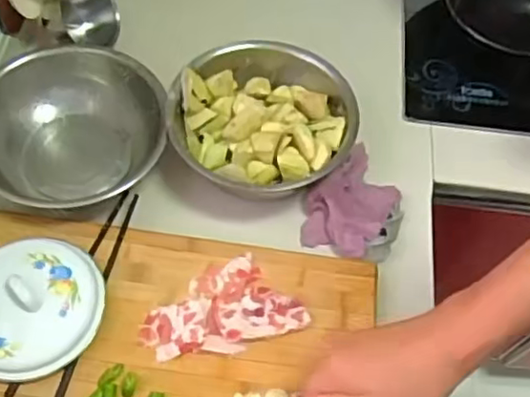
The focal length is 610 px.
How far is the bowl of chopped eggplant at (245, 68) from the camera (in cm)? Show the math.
Opposite edges: (166, 120), (360, 120)
True size ≈ 22.9 cm
Size in the image = 360 − 166 = 194 px
Depth = focal length × true size / size in the image = 610 × 22.9 / 194 = 72.0 cm
